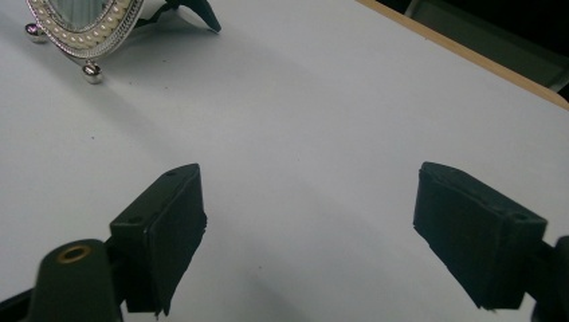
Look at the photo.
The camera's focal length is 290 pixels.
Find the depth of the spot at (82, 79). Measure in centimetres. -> approx. 19.1 cm
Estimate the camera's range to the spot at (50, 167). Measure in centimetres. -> approx. 14.9 cm
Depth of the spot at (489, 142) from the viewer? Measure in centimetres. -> approx. 26.3 cm
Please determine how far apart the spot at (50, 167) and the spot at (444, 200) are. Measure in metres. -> approx. 0.179 m
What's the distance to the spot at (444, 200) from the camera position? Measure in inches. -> approx. 3.2 in
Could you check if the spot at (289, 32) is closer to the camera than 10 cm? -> no
